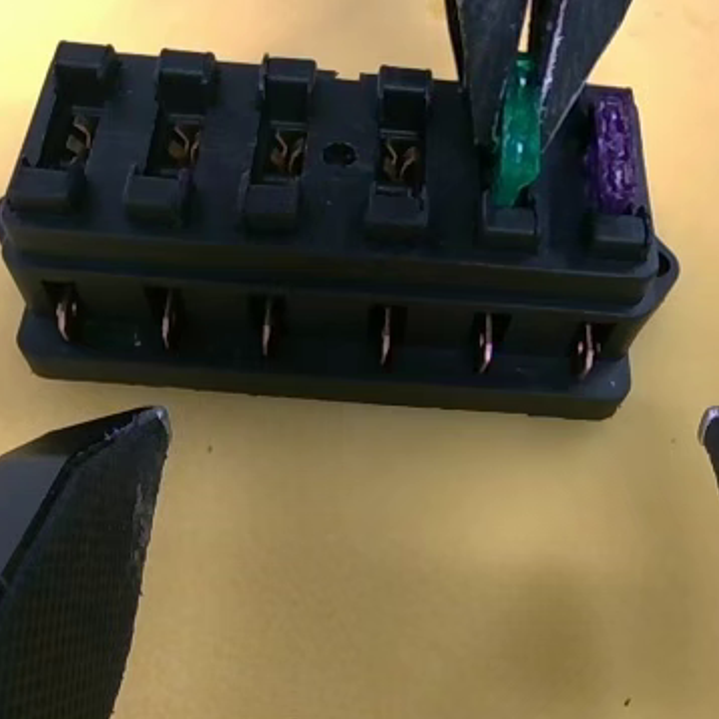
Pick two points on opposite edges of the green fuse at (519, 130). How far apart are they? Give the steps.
Real size ≈ 1.8 cm
Edge pixels: (513, 203), (527, 57)
Size in the image = √((527 − 513)² + (203 − 57)²) = 147 px
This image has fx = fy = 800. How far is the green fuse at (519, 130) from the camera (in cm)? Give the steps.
Depth = focal length × real size ÷ size in the image = 800 × 1.8 ÷ 147 = 9.8 cm
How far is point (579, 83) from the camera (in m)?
0.102
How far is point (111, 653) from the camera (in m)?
0.080
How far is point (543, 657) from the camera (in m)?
0.106
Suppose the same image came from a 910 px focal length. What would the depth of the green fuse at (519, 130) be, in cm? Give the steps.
Depth = focal length × real size ÷ size in the image = 910 × 1.8 ÷ 147 = 11.1 cm
